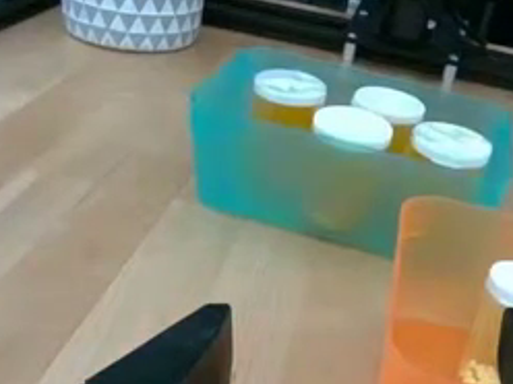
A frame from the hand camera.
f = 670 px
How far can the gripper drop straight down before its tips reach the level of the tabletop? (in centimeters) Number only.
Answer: 13.9
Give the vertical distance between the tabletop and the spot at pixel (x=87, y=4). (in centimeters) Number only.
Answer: 3.7
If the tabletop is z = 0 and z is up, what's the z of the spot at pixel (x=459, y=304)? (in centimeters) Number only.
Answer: 1.7
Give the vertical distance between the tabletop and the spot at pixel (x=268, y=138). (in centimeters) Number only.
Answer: 5.8
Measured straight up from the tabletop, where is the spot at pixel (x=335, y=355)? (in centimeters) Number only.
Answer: 0.0
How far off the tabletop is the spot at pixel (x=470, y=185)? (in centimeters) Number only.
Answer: 6.2
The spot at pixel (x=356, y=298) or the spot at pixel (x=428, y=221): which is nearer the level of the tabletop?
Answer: spot at pixel (x=356, y=298)
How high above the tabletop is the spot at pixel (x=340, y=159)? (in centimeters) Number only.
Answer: 5.7
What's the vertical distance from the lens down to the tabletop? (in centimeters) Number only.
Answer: 20.9
